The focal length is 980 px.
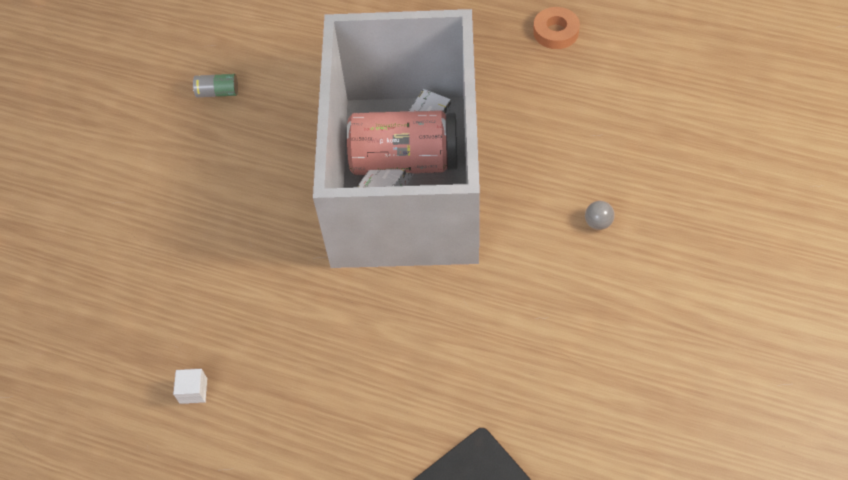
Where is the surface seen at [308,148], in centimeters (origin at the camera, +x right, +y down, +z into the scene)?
(-16.8, -13.3, 143.2)

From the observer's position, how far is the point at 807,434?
1.176 metres

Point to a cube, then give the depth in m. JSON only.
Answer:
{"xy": [190, 386], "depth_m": 1.210}

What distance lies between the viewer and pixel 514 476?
1.153m

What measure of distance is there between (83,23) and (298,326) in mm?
673

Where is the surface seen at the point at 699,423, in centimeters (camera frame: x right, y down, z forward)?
(33.3, 22.2, 118.9)

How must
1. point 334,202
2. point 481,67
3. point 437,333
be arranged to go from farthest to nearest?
point 481,67 > point 437,333 > point 334,202

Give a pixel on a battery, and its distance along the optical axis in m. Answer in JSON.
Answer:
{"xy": [215, 85], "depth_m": 1.465}

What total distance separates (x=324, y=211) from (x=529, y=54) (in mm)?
483

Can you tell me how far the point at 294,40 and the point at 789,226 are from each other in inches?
31.01

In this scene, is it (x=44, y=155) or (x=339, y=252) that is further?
(x=44, y=155)

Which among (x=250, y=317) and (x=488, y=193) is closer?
(x=250, y=317)

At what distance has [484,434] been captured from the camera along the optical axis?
1182 millimetres

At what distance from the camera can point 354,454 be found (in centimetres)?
118.8

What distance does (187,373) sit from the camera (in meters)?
1.219

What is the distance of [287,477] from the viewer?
1177 mm

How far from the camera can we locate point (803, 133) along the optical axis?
1.407 meters

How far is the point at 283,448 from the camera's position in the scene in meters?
1.196

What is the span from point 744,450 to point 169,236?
31.56 inches
